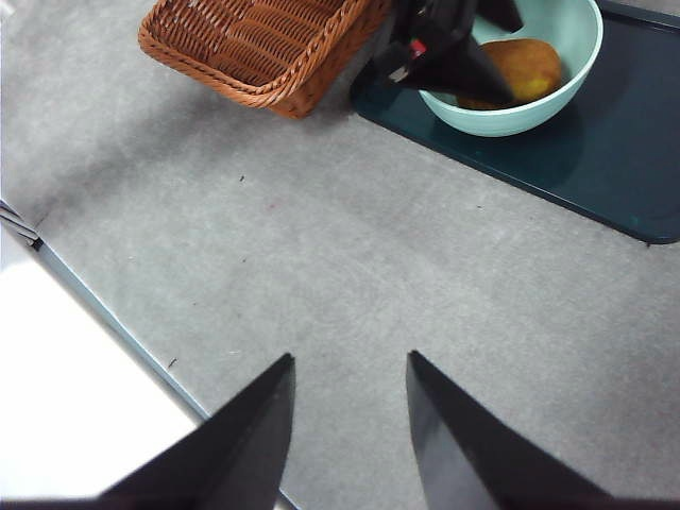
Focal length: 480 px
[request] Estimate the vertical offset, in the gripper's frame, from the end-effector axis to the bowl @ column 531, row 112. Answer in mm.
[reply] The up/down offset of the bowl @ column 531, row 112 from the tool axis, in the gripper's own frame, is 47 mm up.
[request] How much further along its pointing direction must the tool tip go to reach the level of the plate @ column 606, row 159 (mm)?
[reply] 211 mm more.
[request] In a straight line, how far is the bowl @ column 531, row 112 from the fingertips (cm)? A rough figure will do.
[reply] 23 cm, roughly.
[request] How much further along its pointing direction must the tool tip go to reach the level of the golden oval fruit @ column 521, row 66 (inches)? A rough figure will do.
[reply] Looks like 9 in.
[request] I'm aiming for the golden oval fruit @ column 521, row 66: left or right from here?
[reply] Right, that's it.
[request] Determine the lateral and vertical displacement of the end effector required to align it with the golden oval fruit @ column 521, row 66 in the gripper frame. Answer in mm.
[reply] Move the gripper 112 mm to the right and 72 mm up.
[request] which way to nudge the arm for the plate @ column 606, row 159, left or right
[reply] Right for the plate @ column 606, row 159.
